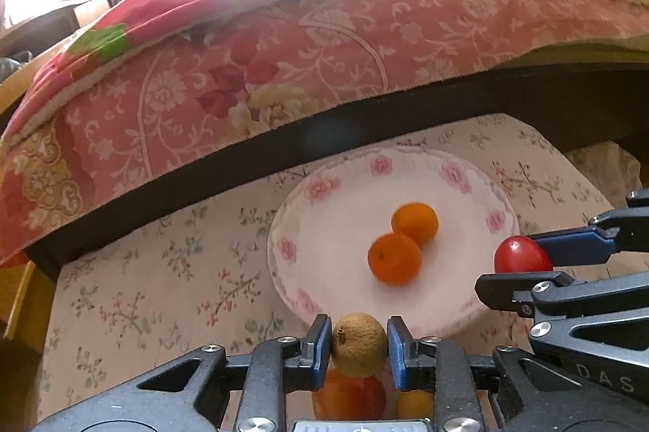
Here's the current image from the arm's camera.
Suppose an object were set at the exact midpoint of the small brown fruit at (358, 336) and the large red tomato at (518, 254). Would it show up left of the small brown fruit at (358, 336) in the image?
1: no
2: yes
1
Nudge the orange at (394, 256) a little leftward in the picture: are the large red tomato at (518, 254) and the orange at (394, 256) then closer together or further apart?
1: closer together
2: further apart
2
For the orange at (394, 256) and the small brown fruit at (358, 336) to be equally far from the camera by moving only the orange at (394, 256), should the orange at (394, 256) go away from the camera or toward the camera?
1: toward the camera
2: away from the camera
1
